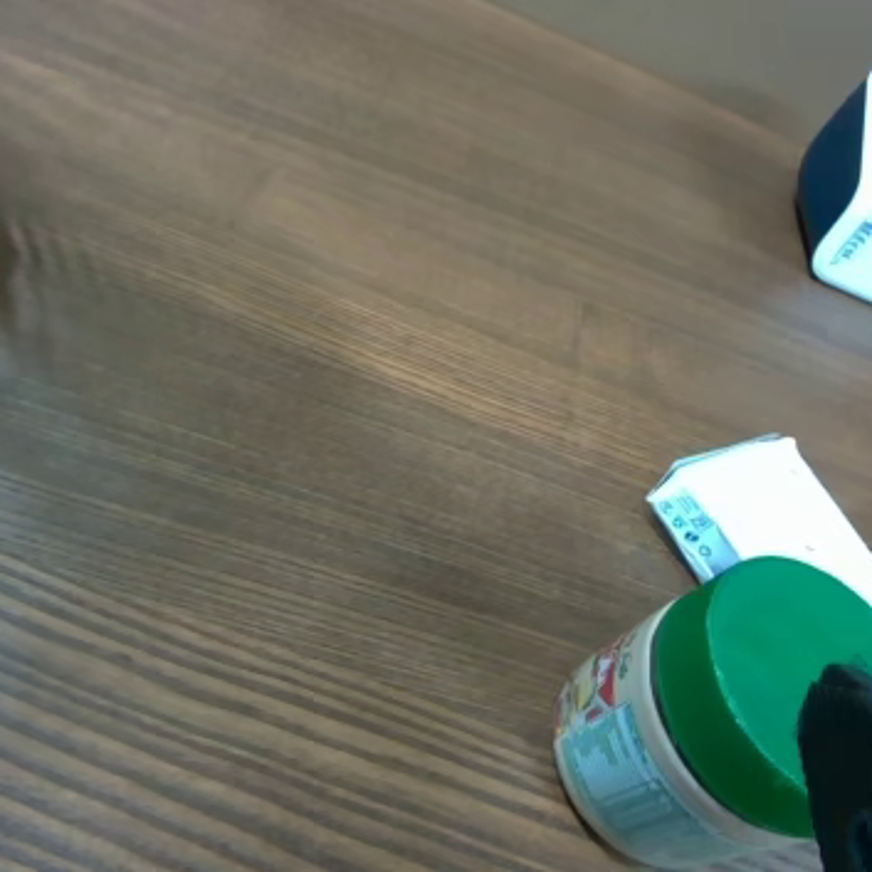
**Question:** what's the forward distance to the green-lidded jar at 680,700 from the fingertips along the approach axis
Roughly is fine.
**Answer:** 3 in

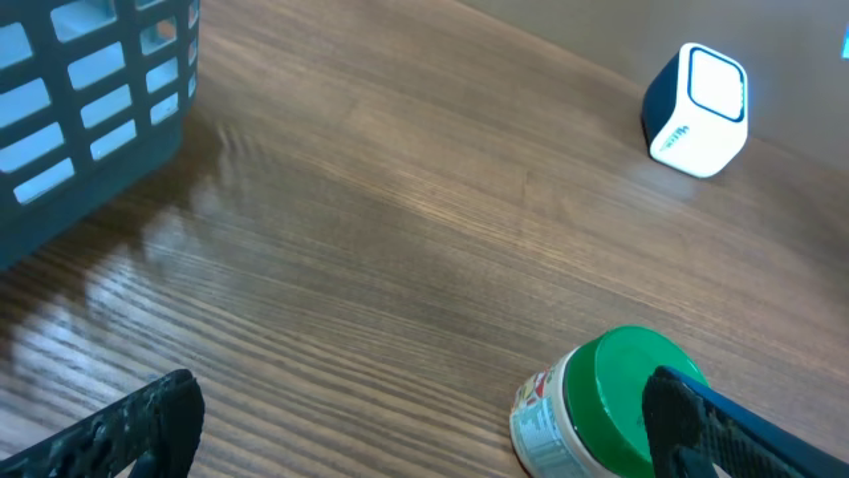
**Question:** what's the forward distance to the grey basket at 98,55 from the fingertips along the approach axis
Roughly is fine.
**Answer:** 5 in

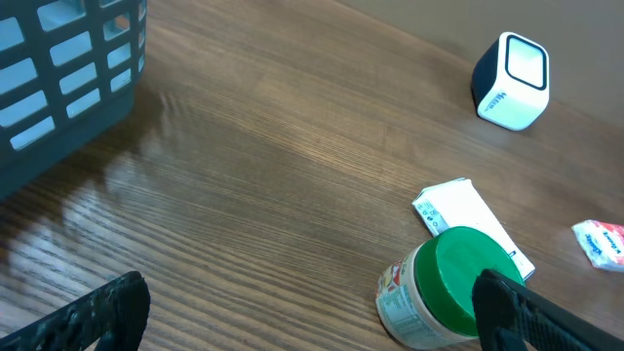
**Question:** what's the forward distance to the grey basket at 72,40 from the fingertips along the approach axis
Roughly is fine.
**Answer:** 5 in

